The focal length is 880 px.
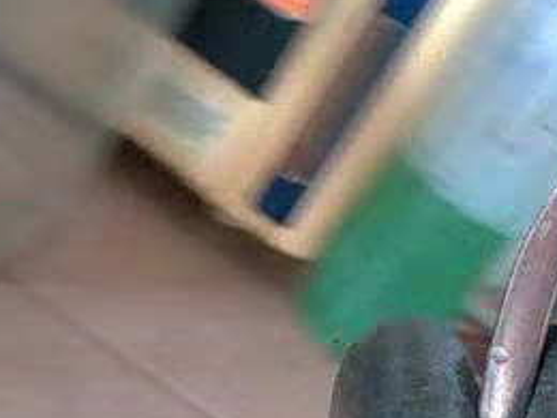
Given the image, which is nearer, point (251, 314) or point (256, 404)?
point (256, 404)

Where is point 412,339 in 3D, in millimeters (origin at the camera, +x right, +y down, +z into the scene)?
(13, 13, 82)

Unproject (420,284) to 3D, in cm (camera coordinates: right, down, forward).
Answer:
(5.5, 2.9, 32.6)

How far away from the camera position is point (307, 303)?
1.155 ft

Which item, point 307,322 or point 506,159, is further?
point 307,322

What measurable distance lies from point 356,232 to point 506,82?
82 millimetres

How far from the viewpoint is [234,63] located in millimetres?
326

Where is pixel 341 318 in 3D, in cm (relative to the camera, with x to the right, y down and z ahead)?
(2.5, 4.4, 33.9)

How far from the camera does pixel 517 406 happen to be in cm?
7.5

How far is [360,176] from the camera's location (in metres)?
0.328

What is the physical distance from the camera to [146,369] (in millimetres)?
280

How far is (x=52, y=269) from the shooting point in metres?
0.298

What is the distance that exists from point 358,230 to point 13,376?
0.460 ft

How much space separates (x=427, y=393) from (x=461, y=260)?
255 millimetres

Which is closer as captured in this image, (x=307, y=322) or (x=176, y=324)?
(x=176, y=324)

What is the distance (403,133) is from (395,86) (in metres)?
0.018

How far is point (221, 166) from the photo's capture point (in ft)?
1.113

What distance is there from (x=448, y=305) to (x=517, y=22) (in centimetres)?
11.1

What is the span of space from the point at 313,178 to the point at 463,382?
258mm

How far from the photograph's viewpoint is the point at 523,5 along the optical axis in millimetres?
294

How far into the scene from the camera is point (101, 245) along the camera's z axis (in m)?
0.324
